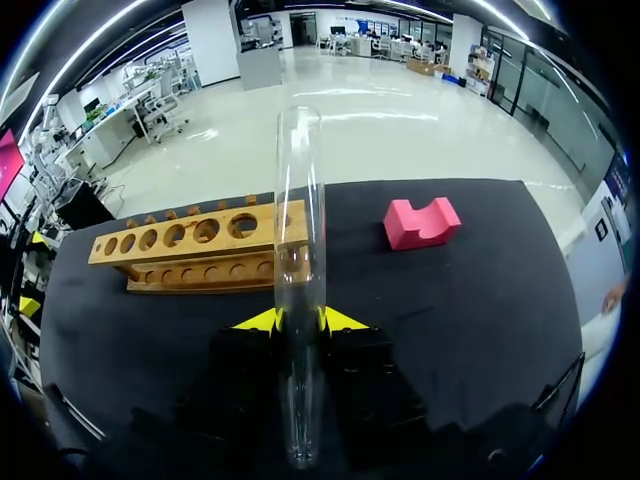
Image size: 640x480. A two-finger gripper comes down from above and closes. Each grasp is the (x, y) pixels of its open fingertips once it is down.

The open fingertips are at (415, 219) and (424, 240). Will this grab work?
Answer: No

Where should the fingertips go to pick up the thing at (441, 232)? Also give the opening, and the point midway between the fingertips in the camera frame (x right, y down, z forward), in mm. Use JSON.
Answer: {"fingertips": [[416, 200], [440, 260]], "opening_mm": 87, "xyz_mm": [143, -6, 220]}

